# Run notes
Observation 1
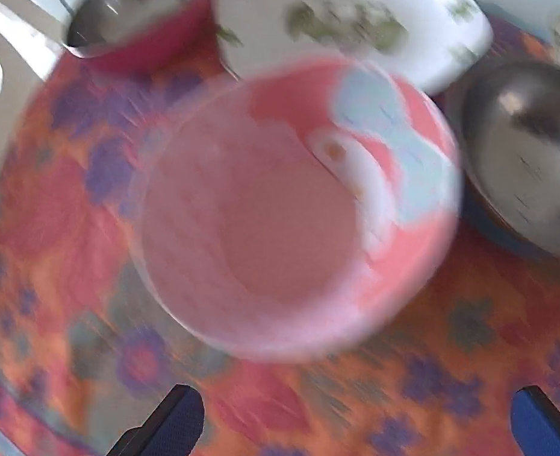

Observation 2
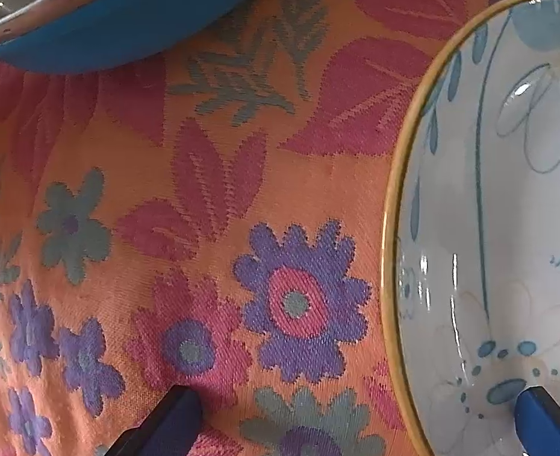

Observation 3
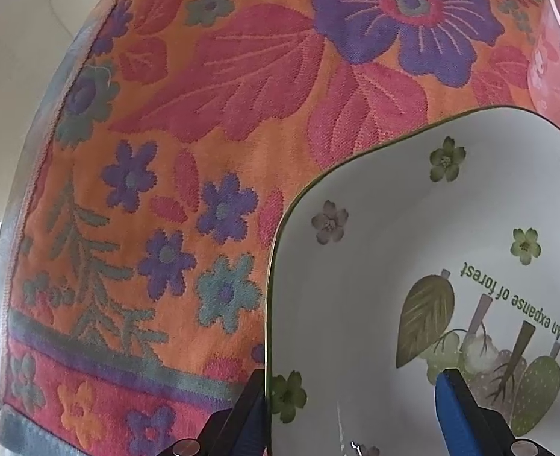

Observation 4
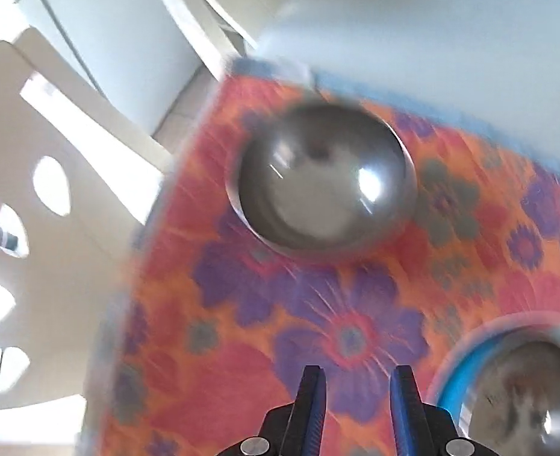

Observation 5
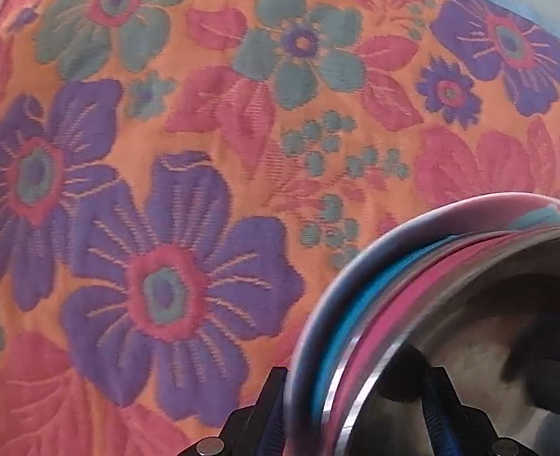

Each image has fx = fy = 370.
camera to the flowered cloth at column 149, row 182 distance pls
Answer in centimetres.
15.9 centimeters, roughly.
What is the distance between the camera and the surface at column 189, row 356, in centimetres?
Depth: 15.0 centimeters.
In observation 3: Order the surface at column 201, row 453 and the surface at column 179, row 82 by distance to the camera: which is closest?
That would be the surface at column 201, row 453.
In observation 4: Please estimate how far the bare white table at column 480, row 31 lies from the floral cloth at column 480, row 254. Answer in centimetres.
Best guess: 32.2 centimeters.
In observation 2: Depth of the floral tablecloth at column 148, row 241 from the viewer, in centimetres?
About 18.6 centimeters from the camera.
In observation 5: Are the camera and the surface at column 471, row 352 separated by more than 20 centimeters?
No
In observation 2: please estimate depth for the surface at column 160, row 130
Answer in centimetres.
The depth is 19.1 centimeters.
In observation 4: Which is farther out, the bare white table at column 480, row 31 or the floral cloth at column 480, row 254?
That would be the bare white table.
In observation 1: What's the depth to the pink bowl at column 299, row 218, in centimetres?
I'd say 19.3 centimeters.
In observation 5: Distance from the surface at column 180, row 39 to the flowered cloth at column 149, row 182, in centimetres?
It comes to 7.6 centimeters.
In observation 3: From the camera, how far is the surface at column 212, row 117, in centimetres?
Roughly 16.0 centimeters from the viewpoint.
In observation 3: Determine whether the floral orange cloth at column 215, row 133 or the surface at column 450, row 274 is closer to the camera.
The surface at column 450, row 274 is nearer.
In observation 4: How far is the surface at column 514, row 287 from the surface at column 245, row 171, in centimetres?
Roughly 22.4 centimeters.
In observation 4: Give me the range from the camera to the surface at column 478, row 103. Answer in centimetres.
It's roughly 32.6 centimeters from the lens.
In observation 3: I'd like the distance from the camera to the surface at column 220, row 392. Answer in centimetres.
The camera is 13.8 centimeters from the surface at column 220, row 392.
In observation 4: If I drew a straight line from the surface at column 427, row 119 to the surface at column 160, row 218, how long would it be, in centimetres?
Roughly 24.9 centimeters in a straight line.
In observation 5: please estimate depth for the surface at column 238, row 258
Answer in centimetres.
Estimated at 15.7 centimeters.
